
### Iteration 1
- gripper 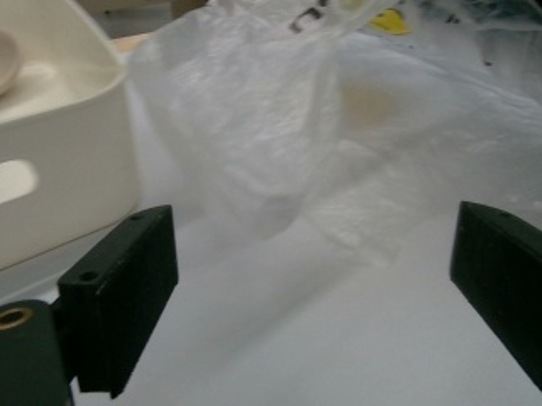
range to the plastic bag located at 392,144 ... 0.325 m.

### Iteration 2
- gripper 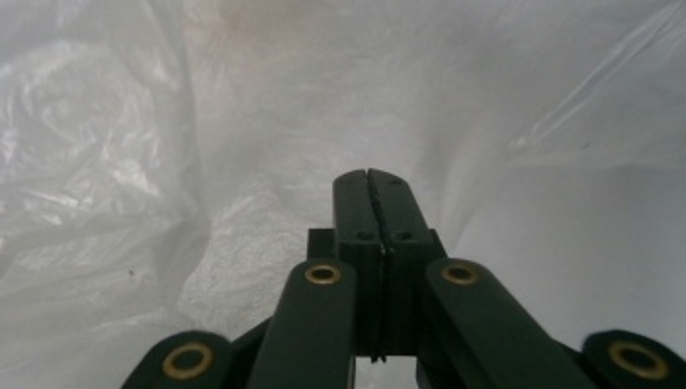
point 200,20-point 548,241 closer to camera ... Point 548,241.

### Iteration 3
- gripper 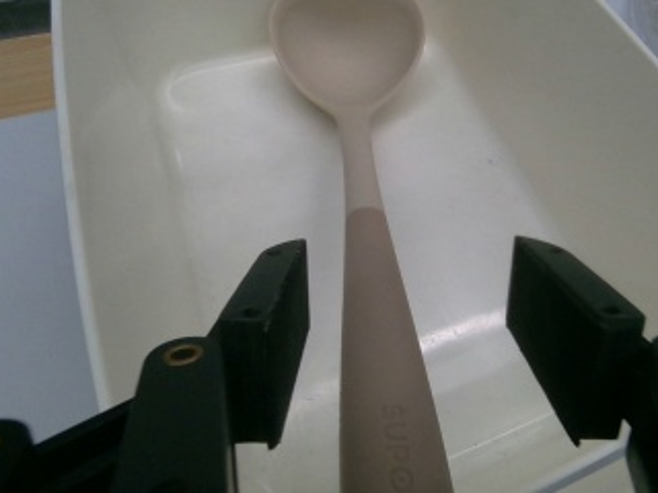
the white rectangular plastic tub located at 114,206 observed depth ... 0.149 m.
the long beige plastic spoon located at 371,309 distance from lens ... 0.097 m.

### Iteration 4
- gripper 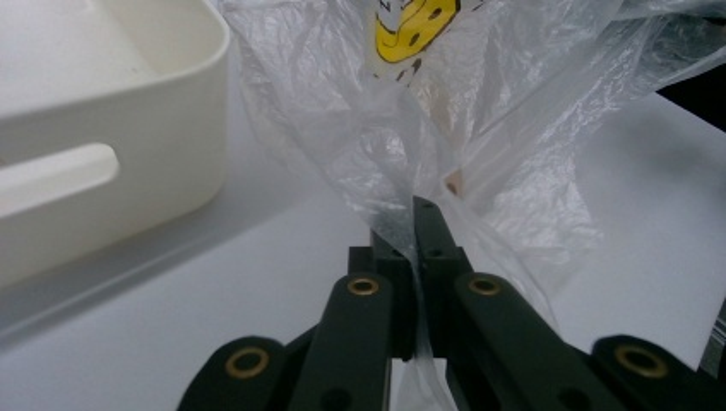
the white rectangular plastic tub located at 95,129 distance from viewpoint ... 0.130 m.
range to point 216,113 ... 0.169 m.
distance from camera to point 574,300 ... 0.231 m.
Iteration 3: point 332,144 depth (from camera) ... 0.254 m.
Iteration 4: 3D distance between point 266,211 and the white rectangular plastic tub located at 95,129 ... 0.104 m.
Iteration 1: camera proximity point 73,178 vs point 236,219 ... Point 73,178.
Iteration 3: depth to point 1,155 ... 0.246 m.
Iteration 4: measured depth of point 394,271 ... 0.086 m.
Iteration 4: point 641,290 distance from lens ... 0.247 m.
